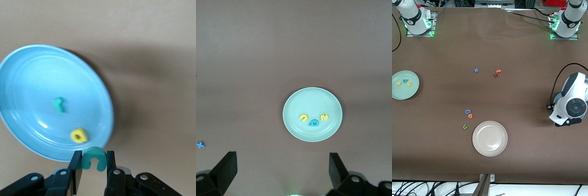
Measured from the camera, the closer of the spot at <177, 46> and the blue plate at <21, 73> is the spot at <177, 46>.
distance from the blue plate at <21, 73> to the spot at <0, 99> is roughly 59 millimetres
Relative to the camera, the spot at <0, 99> sits at a depth of 267 millimetres.
The spot at <77, 26> lies at roughly 213 millimetres from the camera.
Between the spot at <128, 126> and the spot at <143, 44>, the one closer to the camera is the spot at <143, 44>.
The spot at <45, 105> is at a depth of 271 millimetres.
In this image, the depth of the spot at <112, 141> is roughly 270 millimetres.
From the spot at <112, 141> to the spot at <77, 26> it is 188 millimetres.
